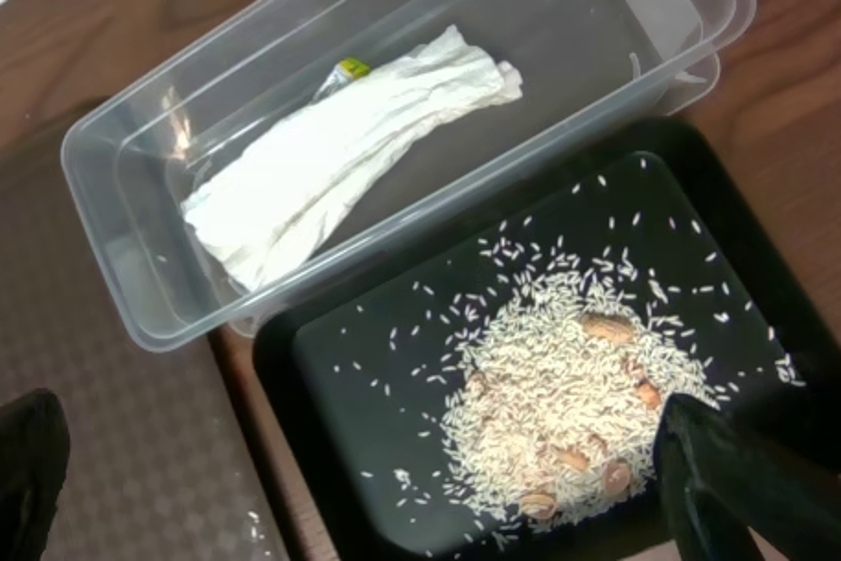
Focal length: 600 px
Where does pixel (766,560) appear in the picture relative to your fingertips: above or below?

below

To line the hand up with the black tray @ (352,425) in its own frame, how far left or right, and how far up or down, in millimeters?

2 left and 191 down

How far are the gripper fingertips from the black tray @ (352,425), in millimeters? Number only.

283

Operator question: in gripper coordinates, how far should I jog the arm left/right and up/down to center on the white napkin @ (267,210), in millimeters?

52 left and 65 down

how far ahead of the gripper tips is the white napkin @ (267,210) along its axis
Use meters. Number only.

0.250

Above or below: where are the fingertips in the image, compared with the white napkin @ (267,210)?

below

